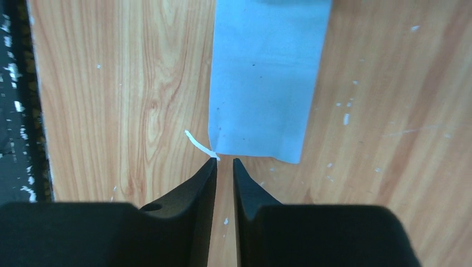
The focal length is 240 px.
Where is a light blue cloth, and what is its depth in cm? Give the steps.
Pixel: (269, 30)
Edge pixels: (211, 73), (314, 82)
Apparent span = sqrt((314 - 211)^2 + (82 - 73)^2) = 103 px
Actual span: about 6.9 cm
Distance from the camera = focal length * actual span / apparent span = 240 * 6.9 / 103 = 16.1 cm
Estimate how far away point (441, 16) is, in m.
0.151
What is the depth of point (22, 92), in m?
0.157
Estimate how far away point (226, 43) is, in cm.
15.0
